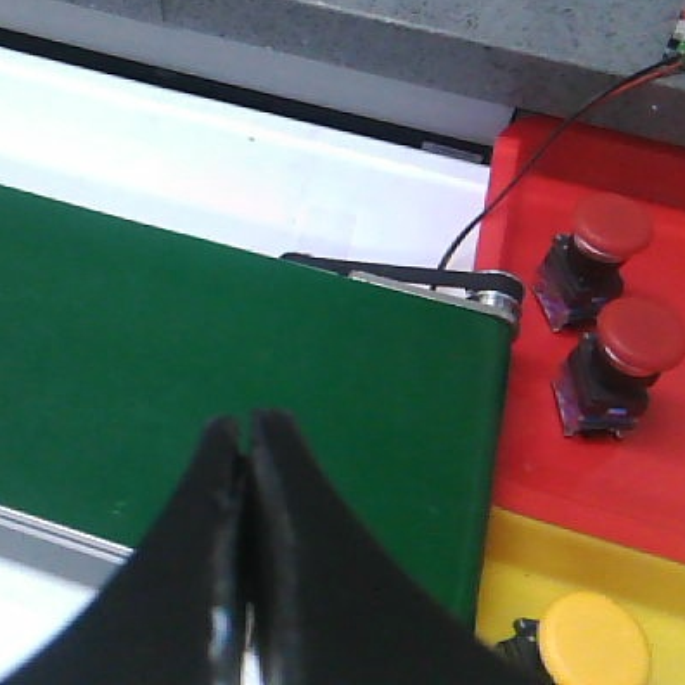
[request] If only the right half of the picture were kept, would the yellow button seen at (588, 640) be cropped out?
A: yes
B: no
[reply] B: no
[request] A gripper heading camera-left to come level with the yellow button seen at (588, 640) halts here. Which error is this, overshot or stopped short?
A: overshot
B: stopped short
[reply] A: overshot
